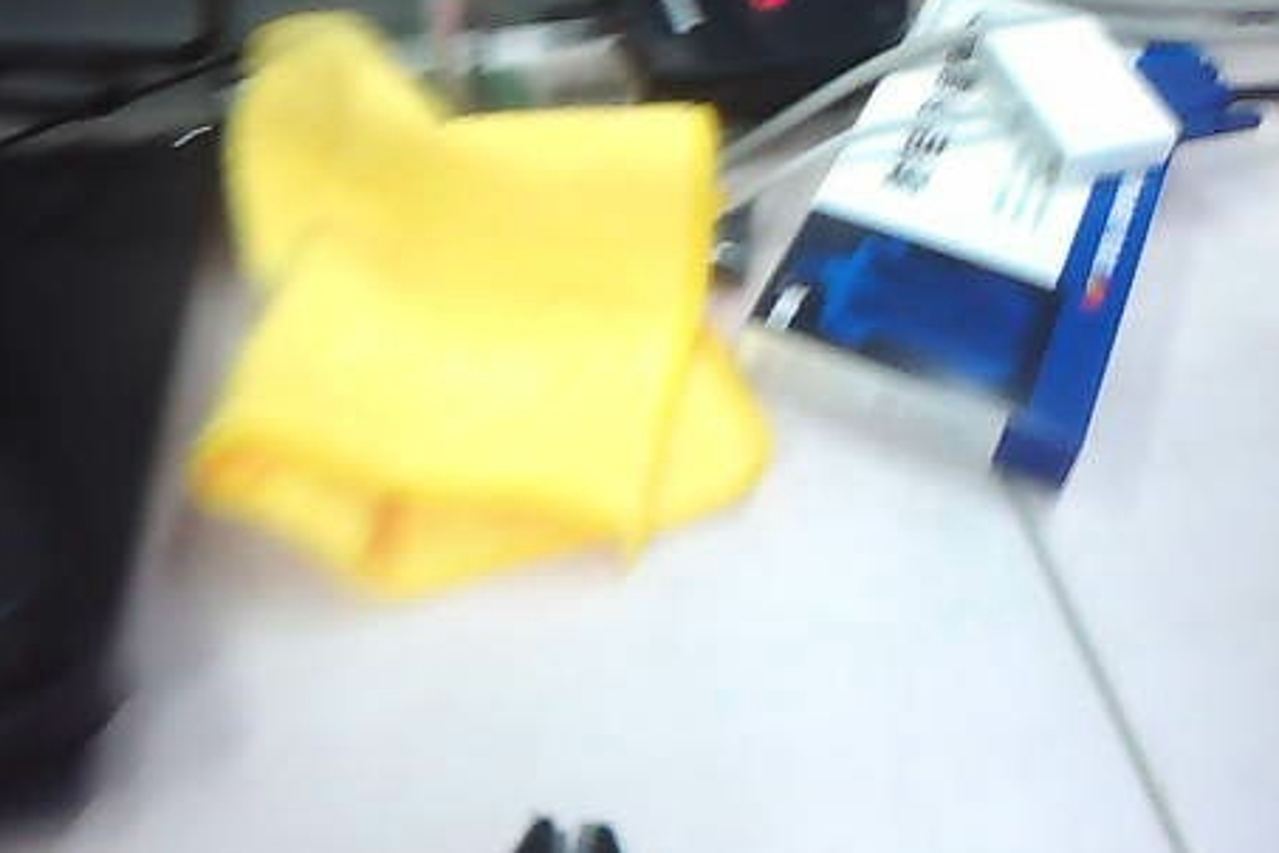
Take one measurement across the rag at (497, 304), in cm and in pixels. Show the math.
True size: about 12.1 cm
Edge pixels: (469, 582), (517, 110)
Size in pixels = sqrt((517 - 469)^2 + (582 - 110)^2) = 474 px
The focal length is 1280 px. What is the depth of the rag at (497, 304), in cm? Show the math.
Distance from the camera = focal length * true size / size in pixels = 1280 * 12.1 / 474 = 32.7 cm
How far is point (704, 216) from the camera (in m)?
0.345
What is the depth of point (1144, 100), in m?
0.398
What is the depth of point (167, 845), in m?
0.276
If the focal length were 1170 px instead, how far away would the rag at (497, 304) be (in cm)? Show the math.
Distance from the camera = focal length * true size / size in pixels = 1170 * 12.1 / 474 = 29.9 cm
